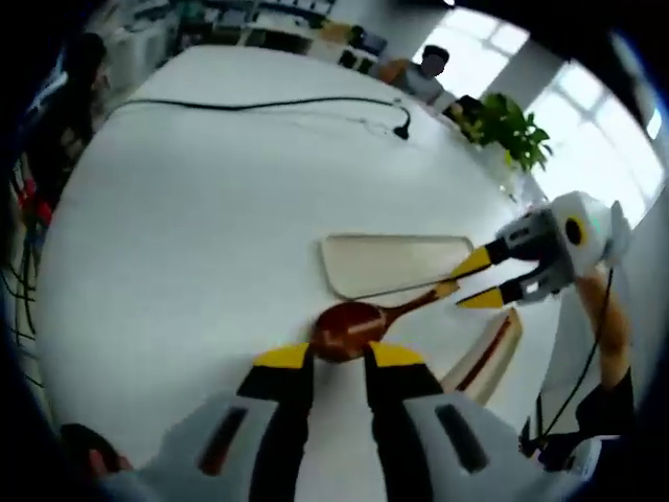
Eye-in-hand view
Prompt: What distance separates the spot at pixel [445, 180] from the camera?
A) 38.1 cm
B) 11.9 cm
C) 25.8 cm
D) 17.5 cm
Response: A

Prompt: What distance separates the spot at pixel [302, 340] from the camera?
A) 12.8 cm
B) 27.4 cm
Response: A

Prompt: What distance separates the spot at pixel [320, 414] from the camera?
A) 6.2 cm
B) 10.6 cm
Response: B

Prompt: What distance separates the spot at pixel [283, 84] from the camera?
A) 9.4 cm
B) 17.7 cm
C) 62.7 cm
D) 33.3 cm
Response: D

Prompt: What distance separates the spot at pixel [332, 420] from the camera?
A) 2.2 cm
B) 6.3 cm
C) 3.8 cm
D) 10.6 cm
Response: D

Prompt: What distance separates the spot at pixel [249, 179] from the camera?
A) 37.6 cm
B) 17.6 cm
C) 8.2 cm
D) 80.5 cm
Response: B

